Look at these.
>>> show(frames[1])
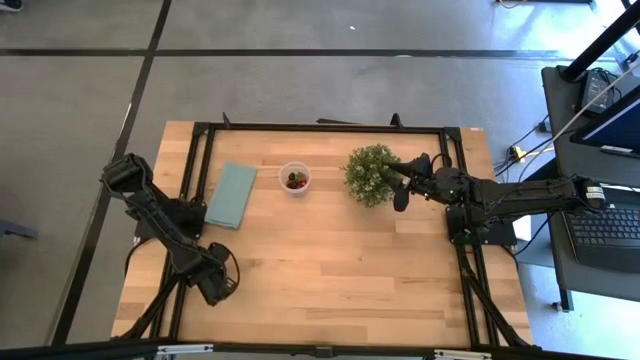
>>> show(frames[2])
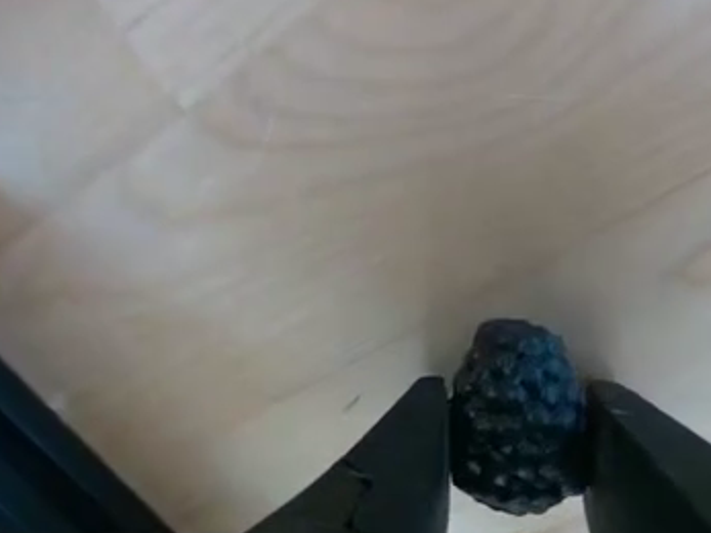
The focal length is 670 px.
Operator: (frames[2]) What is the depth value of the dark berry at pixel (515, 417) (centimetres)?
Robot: 8.7 cm
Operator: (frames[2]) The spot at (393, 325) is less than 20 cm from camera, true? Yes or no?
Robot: yes
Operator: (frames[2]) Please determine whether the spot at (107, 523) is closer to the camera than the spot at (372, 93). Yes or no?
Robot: no
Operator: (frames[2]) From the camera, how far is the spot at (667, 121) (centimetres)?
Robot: 8.0 cm
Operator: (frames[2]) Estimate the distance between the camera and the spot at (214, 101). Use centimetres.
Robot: 8.9 cm
